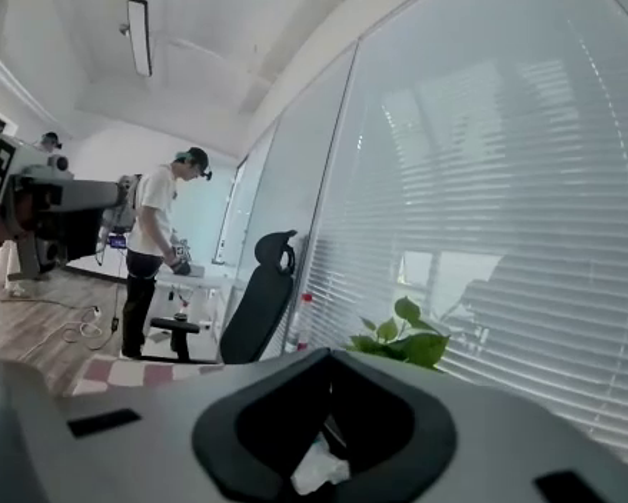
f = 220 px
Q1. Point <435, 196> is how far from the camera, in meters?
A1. 0.46 m

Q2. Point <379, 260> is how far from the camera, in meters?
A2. 0.58 m

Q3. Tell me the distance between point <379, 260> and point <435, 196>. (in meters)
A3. 0.23 m

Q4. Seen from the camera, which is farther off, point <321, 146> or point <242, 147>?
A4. point <242, 147>

